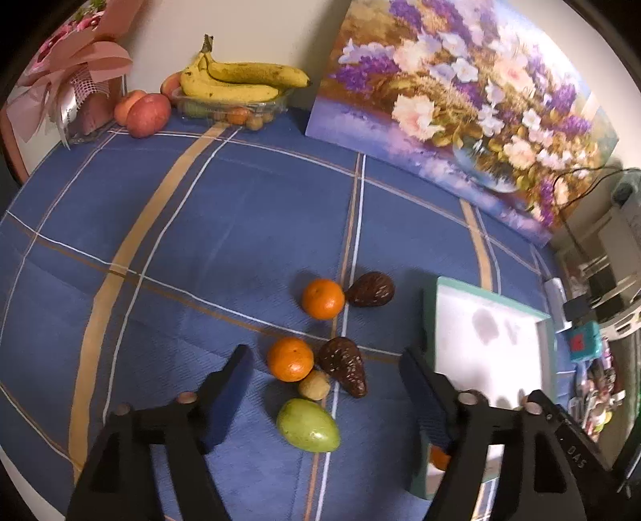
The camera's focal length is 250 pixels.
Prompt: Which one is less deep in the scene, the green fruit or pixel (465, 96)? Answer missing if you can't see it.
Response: That's the green fruit.

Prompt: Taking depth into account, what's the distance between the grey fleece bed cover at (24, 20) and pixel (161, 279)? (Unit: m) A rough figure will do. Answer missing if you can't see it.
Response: missing

